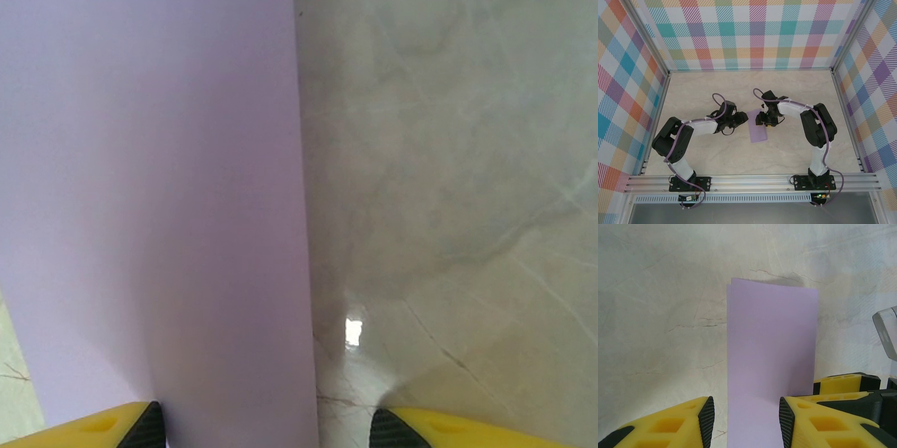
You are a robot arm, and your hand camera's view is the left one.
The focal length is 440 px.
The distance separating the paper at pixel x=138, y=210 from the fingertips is 5 centimetres.
